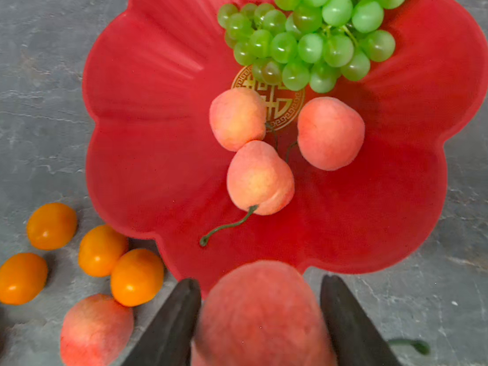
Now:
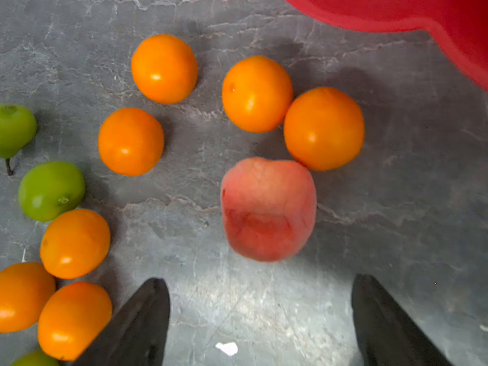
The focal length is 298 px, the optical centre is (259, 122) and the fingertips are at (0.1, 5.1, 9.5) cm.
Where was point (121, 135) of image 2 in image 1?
[11, 276]
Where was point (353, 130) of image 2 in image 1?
[151, 280]
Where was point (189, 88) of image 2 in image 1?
[67, 238]
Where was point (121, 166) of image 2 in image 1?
[8, 298]
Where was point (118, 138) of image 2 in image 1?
[8, 278]
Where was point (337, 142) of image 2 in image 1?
[140, 289]
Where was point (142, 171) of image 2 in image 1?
[24, 301]
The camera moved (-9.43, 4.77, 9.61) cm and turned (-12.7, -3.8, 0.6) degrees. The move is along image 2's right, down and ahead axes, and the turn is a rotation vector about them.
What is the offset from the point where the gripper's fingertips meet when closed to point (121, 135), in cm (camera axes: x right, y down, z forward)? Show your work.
In image 1: (11, 276)
Lens distortion: small, but non-square pixels can throw off triangulation
Depth by eye ≈ 14.3 cm
Right of the camera = (x − centre x) × depth / focal length = (121 − 259) × 14.3 / 298 = -6.6 cm
Down from the camera = (y − centre y) × depth / focal length = (135 − 122) × 14.3 / 298 = 0.6 cm
From the fingertips = (right, down, depth) − fingertips = (-6.6, 0.6, 14.3) − (0.1, 5.1, 9.5) = (-6.7, -4.5, 4.8) cm
Between the fingers? no
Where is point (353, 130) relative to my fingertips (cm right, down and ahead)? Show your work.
In image 1: (151, 280)
Lens distortion: small
Corrected for the turn = (151, 280) rotated by (12.7, 3.8, -0.6) degrees = (182, 202)
Parallax in x = 182 − 353 = -171 px
Pixels from centre = 182 − 259 = -77 px
Depth = (focal length × move right − pixels from centre × move ahead) / parallax = (298 × (-9.43) − (-77) × 9.61) / (-171) = (-2810.14 − (-739.97)) / (-171) = -2070.17 / (-171) = 12.1 cm
Right of the camera = (x − centre x) × depth / focal length = (353 − 259) × 12.1 / 298 = 3.8 cm
Down from the camera = (y − centre y) × depth / focal length = (130 − 122) × 12.1 / 298 = 0.3 cm
From the fingertips = (right, down, depth) − fingertips = (3.8, 0.3, 12.1) − (0.1, 5.1, 9.5) = (3.7, -4.8, 2.6) cm
Between the fingers? no
